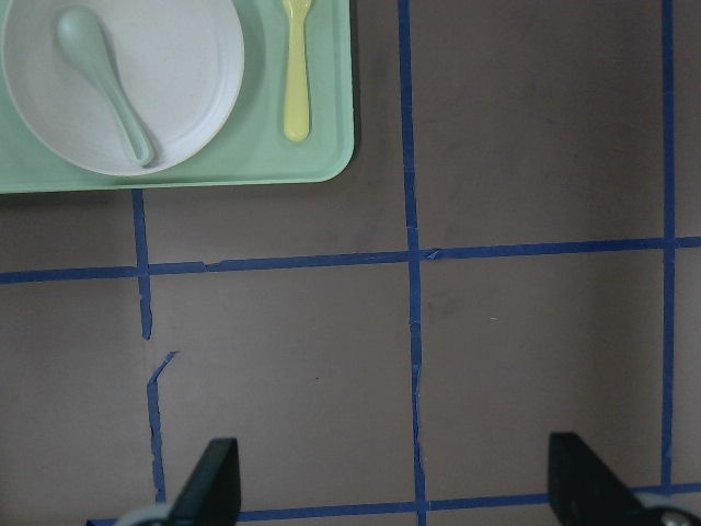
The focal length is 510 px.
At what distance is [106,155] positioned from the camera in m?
0.449

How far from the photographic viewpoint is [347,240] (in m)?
0.465

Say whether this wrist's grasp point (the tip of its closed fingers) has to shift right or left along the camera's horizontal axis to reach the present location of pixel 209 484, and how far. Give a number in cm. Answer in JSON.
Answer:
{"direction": "left", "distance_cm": 4.6}

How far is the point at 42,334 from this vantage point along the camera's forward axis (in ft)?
1.528

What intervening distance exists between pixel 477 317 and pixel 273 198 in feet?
0.715

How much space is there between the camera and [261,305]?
1.540 feet

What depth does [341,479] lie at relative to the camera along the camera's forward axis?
491mm

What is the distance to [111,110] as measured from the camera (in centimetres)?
44.4

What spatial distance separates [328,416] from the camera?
0.483 meters

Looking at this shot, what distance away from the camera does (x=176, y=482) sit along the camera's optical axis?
0.486 metres

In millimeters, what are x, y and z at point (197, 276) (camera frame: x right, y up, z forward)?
(-141, -11, 465)

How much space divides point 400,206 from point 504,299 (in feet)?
0.430

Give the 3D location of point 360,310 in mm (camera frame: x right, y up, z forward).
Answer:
(8, -43, 473)

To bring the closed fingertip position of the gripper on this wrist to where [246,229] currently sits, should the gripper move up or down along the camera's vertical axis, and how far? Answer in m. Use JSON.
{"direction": "up", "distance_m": 0.090}

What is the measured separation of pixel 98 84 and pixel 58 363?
0.834ft

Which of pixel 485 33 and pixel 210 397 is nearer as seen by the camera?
pixel 485 33

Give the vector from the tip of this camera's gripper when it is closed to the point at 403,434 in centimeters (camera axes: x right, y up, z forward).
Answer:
(3.7, -10.5, 32.7)

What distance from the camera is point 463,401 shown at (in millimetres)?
485

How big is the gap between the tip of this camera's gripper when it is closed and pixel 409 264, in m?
0.317

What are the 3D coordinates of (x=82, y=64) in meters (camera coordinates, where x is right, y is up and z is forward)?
(-0.232, 0.173, 0.437)

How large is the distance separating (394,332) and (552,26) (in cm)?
30.8

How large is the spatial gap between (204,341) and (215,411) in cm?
6.8

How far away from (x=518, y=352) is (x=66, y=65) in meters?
0.481
